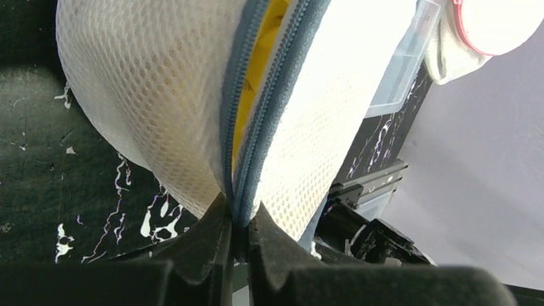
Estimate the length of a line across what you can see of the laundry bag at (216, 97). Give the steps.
Real size ~ 15.2 cm
Edges: (75, 97), (371, 97)
Apparent size = 371 - 75 = 296 px
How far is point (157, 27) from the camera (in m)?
0.120
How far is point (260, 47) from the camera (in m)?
0.105
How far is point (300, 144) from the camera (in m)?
0.165
